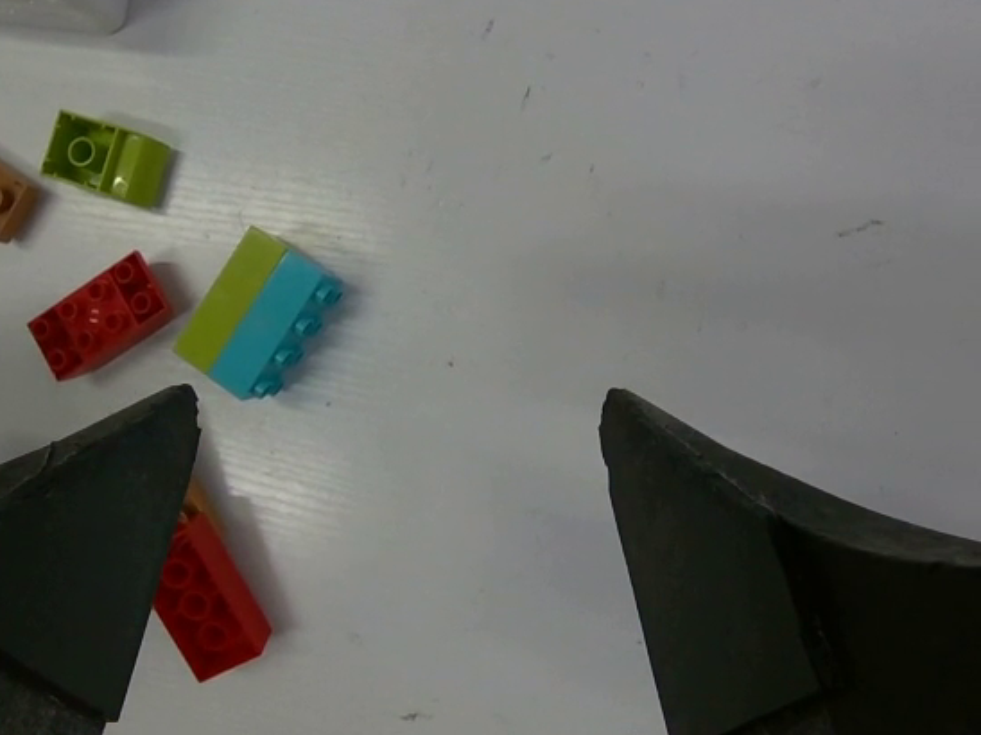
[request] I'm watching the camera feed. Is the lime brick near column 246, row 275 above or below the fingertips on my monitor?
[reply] In the frame, the lime brick near column 246, row 275 is above the fingertips.
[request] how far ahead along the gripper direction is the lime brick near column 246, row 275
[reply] The approach-axis offset between the TCP and the lime brick near column 246, row 275 is 12.2 cm.
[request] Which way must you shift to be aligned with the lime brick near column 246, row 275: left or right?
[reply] With the gripper as reference, the lime brick near column 246, row 275 sits to the left.
